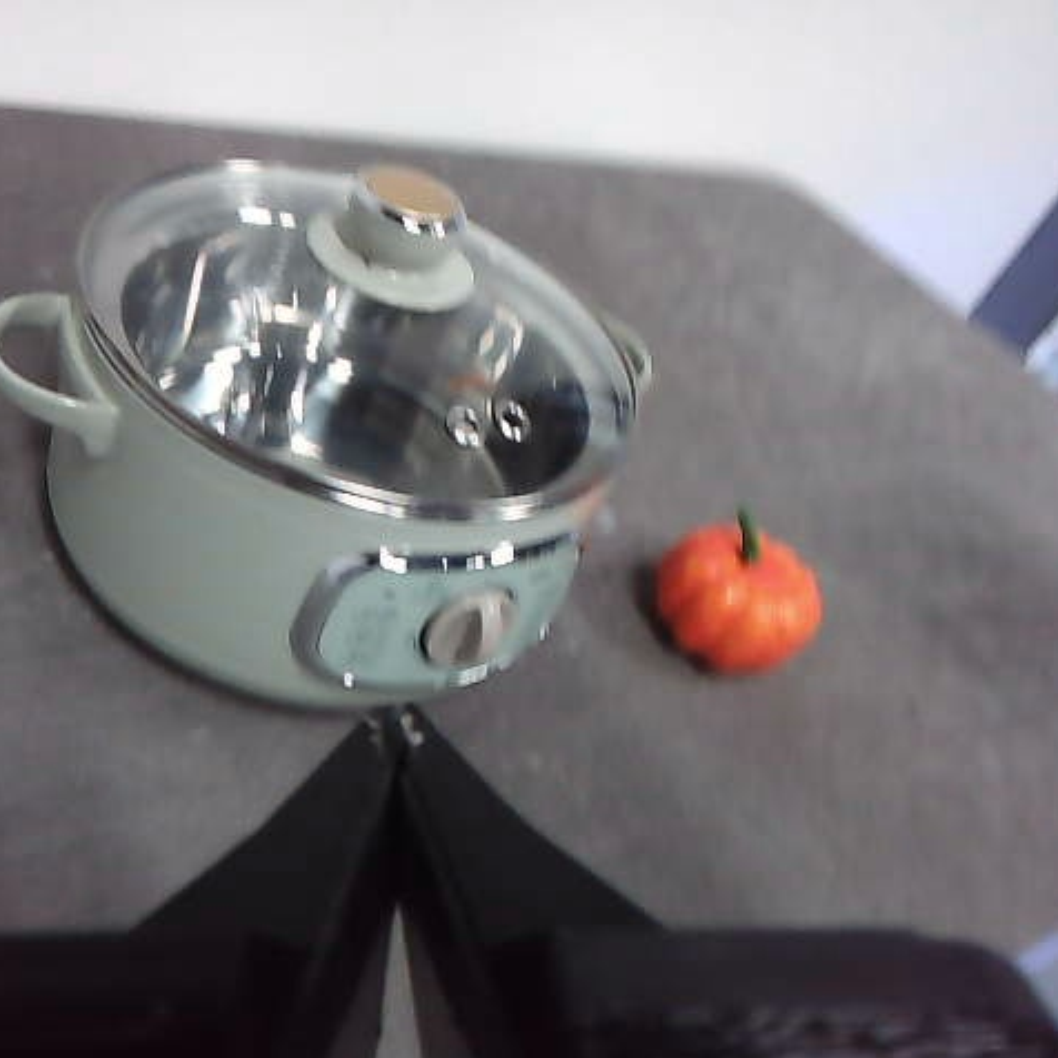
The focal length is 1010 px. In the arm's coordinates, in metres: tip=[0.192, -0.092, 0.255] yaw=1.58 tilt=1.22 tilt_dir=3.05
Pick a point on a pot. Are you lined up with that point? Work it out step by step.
Pot: at (223, 556)
Where the gripper would land, going straight down: below the image
Gap right in the image: about -0.021 m
Gap up in the image: about 0.190 m
Image right, in the arm's axes = (cos(yaw), sin(yaw)) = (cos(1.58), sin(1.58)) = (-0.009, 1.000)
Image up, in the arm's axes = (-sin(yaw), cos(yaw)) = (-1.000, -0.009)
Move = gap right * image right + gap up * image up = -0.021 * (-0.009, 1.000) + 0.190 * (-1.000, -0.009) = (-0.190, -0.023) m
Target = tip + move = (0.192, -0.092) + (-0.190, -0.023) = (0.002, -0.115) m
Length of the move = sqrt((-0.190)^2 + (-0.023)^2) = 0.191 m
Lined up (within 0.02 m)? 0.191 >= 0.02, so no
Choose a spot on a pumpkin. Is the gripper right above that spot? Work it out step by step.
Pumpkin: at (741, 601)
Where the gripper would land, going straight down: below the image
Gap right in the image: about 0.237 m
Gap up in the image: about 0.277 m
Image right, in the arm's axes = (cos(yaw), sin(yaw)) = (cos(1.58), sin(1.58)) = (-0.009, 1.000)
Image up, in the arm's axes = (-sin(yaw), cos(yaw)) = (-1.000, -0.009)
Move = gap right * image right + gap up * image up = 0.237 * (-0.009, 1.000) + 0.277 * (-1.000, -0.009) = (-0.279, 0.235) m
Target = tip + move = (0.192, -0.092) + (-0.279, 0.235) = (-0.087, 0.143) m
Length of the move = sqrt((-0.279)^2 + 0.235^2) = 0.365 m
Lined up (within 0.02 m)? 0.365 >= 0.02, so no
